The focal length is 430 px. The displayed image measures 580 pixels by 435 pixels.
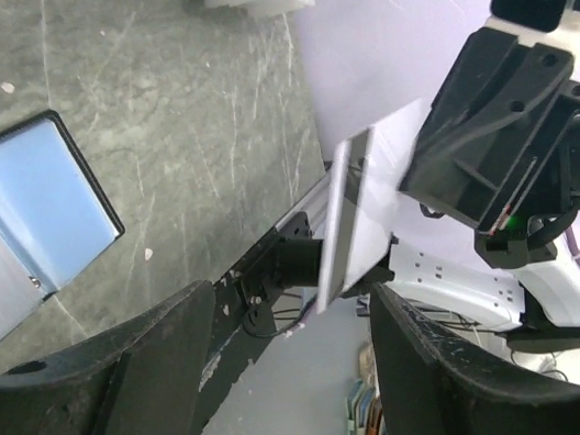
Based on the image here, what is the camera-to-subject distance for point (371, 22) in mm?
682

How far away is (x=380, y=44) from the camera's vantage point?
0.691m

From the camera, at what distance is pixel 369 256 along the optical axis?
18.9cm

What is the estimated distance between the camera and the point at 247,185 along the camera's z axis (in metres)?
0.531

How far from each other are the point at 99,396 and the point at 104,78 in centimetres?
33.3

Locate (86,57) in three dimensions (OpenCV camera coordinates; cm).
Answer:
(-15.4, -12.1, 33.6)

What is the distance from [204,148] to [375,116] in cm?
38.3

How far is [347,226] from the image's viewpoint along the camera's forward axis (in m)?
0.162

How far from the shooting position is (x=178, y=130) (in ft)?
1.391

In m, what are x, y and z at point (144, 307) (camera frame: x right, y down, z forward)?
(-0.125, 0.078, 0.373)

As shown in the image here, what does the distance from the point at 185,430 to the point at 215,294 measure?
0.352m

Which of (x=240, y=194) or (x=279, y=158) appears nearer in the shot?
(x=240, y=194)

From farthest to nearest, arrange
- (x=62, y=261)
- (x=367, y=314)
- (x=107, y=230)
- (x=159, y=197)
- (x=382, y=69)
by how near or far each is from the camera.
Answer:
(x=367, y=314)
(x=382, y=69)
(x=159, y=197)
(x=107, y=230)
(x=62, y=261)

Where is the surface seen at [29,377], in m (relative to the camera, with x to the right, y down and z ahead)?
(-0.042, 0.026, 0.069)

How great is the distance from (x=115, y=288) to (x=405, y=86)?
55.3 centimetres

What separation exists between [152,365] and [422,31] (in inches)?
27.11

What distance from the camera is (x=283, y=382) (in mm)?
586

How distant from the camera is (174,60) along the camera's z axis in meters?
0.423

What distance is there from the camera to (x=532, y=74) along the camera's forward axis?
0.213 m

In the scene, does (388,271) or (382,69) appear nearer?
(388,271)

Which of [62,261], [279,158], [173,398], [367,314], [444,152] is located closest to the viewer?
[173,398]

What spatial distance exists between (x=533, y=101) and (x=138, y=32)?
32.5 cm

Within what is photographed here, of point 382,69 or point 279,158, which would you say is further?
point 382,69
